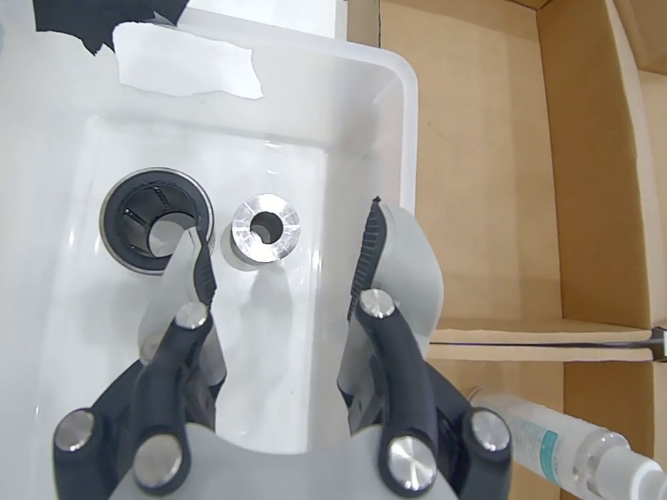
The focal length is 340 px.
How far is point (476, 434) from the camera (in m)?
0.07
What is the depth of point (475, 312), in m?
0.26
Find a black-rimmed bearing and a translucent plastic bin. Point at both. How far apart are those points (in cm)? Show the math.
Black-rimmed bearing: at (146, 212), depth ≈ 19.0 cm
Translucent plastic bin: at (20, 316), depth ≈ 19.2 cm
Gap in the image plane ≈ 9.8 cm
Depth gap = 19.2 − 19.0 = 0.2 cm
Distance = √(gap in the image plane² + depth gap²) = √(9.8² + 0.2²) = 9.8 cm
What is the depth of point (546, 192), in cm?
29.4
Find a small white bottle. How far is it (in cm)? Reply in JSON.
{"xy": [586, 459], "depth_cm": 16.2}
